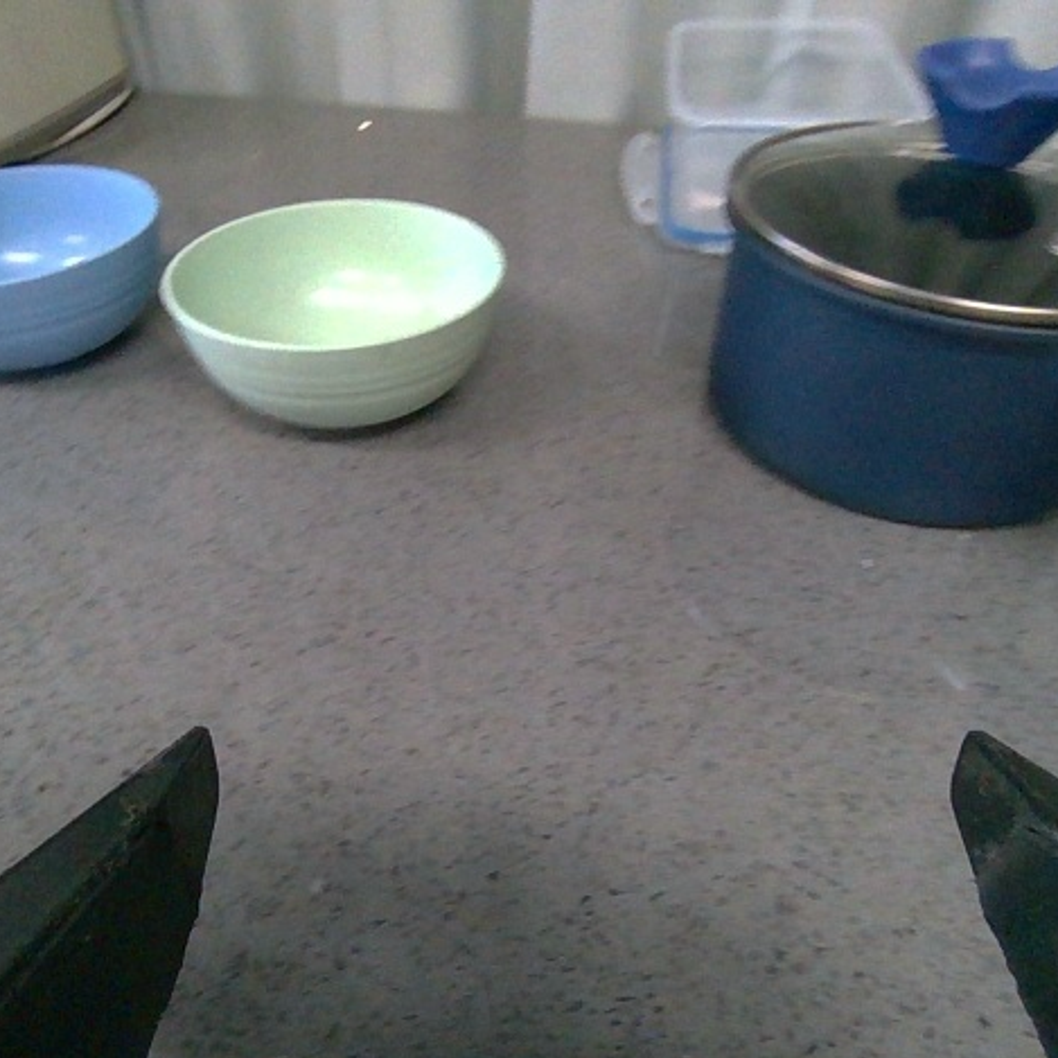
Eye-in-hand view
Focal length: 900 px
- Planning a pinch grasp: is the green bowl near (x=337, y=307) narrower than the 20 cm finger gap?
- yes
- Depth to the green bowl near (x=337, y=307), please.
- ~40.8 cm
